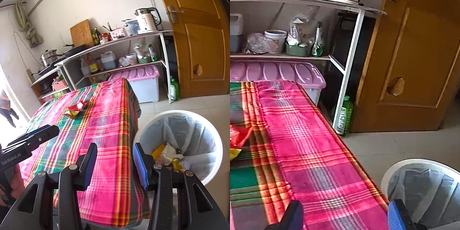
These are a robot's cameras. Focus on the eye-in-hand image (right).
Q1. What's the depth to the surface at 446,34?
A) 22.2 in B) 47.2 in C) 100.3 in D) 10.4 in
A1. B

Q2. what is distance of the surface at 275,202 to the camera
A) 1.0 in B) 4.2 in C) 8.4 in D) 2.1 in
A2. C

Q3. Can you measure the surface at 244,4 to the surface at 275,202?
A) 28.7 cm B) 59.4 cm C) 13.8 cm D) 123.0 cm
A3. D

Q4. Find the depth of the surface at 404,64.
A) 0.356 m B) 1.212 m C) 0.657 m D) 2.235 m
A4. B

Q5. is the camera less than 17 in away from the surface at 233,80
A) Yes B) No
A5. B

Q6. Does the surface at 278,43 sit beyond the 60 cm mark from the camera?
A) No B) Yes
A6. B

